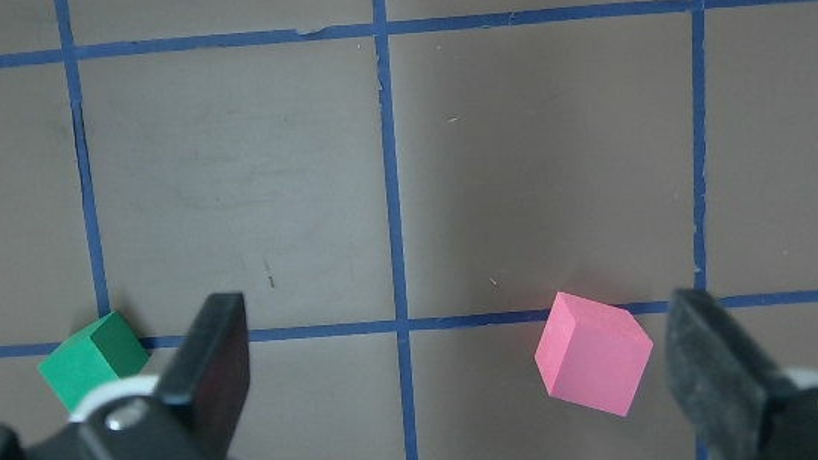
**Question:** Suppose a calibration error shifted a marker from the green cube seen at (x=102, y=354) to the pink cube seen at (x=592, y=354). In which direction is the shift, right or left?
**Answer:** right

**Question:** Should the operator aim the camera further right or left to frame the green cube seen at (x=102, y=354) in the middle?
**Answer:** left

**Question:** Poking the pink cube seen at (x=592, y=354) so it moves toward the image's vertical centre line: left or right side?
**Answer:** right

